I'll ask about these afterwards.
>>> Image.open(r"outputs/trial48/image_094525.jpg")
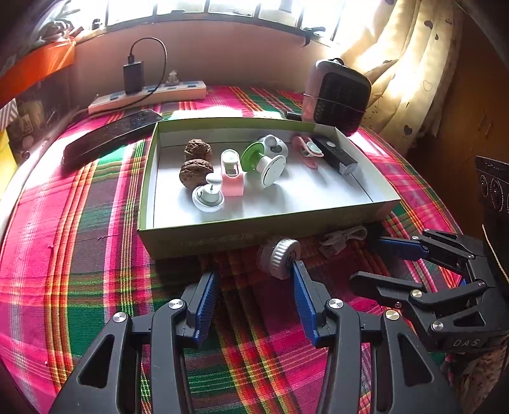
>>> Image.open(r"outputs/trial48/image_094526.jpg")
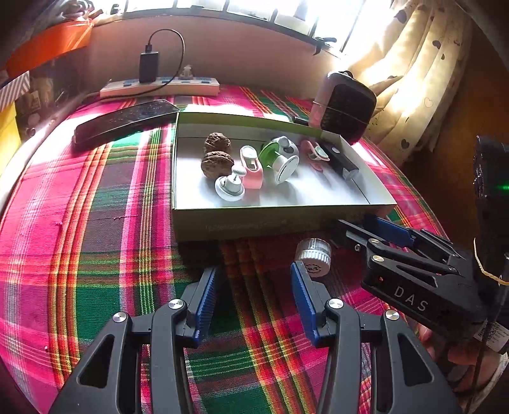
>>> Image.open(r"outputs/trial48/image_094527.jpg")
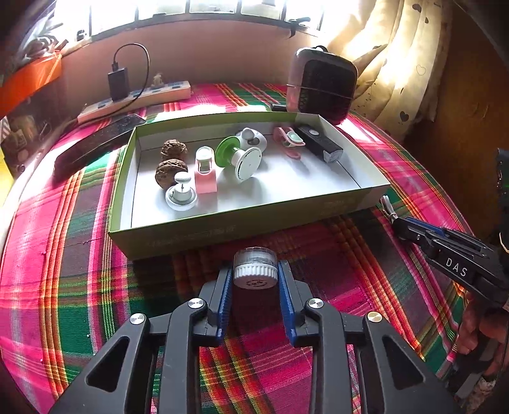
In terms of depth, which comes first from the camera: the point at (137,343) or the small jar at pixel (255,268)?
The point at (137,343)

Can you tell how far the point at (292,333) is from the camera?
6.7 cm

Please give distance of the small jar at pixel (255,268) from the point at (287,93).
28.9 cm

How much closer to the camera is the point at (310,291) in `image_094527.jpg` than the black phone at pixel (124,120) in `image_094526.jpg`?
11.1 cm

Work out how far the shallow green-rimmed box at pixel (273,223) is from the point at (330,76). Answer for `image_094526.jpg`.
29.0 cm

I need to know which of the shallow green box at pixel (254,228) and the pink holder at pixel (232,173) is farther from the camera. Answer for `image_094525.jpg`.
The pink holder

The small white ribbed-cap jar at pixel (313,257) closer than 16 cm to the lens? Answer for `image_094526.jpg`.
Yes

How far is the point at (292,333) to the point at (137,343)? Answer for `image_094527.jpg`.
5.9 cm

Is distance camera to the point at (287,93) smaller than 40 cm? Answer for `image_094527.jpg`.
Yes

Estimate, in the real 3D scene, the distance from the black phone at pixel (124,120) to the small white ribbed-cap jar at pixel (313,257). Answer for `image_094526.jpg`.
27.8 cm

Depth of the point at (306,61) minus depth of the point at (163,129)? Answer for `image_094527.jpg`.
3.0 cm

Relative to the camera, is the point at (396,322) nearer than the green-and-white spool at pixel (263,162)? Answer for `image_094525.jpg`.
Yes

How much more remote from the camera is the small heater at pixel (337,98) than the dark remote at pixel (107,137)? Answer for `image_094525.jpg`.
6.4 cm

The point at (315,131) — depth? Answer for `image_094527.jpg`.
22.9 cm

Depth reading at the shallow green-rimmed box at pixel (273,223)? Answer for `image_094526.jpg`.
14.1 cm

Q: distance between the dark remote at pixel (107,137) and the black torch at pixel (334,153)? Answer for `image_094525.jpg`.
29.9 cm

